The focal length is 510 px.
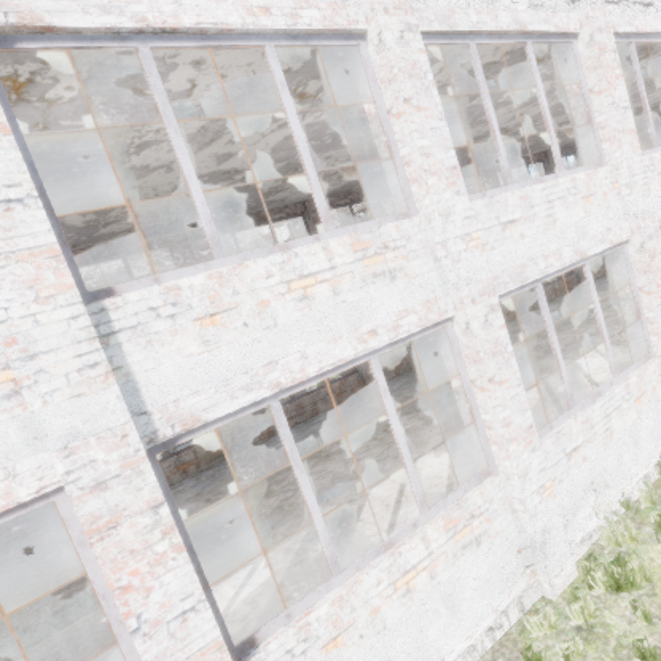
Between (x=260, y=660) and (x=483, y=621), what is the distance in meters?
2.96

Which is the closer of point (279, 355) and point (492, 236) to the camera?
point (279, 355)

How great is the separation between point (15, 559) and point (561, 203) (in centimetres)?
1413

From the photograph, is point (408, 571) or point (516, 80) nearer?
point (408, 571)

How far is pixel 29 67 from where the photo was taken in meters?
5.54

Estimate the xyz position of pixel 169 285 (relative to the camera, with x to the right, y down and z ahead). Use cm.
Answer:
(-141, -38, 473)

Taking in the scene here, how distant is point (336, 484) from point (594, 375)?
630 cm

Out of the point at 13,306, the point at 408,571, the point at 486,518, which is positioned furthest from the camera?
the point at 486,518

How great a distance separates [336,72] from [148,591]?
7.15m

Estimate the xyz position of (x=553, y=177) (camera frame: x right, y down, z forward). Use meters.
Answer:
(3.50, -2.38, 7.76)

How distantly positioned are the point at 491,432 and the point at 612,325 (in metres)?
10.6

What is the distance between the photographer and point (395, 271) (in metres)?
5.96

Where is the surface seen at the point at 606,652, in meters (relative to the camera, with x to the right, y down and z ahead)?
(3.16, 3.69, 5.39)

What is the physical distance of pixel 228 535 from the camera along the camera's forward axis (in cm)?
953

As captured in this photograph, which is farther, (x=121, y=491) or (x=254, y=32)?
(x=254, y=32)

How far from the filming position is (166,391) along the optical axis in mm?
4620

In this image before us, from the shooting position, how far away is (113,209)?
1135 centimetres

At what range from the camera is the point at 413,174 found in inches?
245

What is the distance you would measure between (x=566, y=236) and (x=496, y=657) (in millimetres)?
5944

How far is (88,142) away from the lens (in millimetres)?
7700

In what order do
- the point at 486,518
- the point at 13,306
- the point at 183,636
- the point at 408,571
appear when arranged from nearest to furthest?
1. the point at 13,306
2. the point at 183,636
3. the point at 408,571
4. the point at 486,518

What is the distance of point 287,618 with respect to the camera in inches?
198

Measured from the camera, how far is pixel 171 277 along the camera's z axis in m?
4.86
